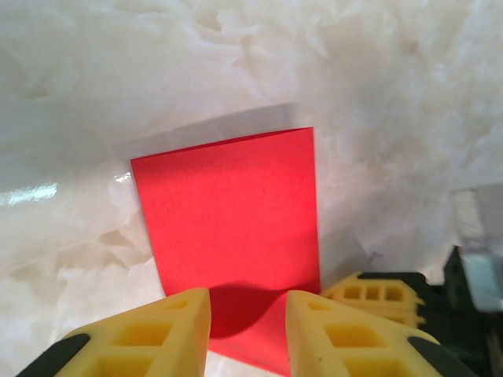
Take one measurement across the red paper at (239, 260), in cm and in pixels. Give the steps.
Real size ≈ 9.2 cm
Endpoints: (159, 275), (319, 247)
Size in the image = sqrt((319 - 159)^2 + (275 - 247)^2) = 162 px
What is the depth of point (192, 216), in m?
0.15
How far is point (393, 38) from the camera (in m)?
0.21
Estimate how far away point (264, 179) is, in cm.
15.7
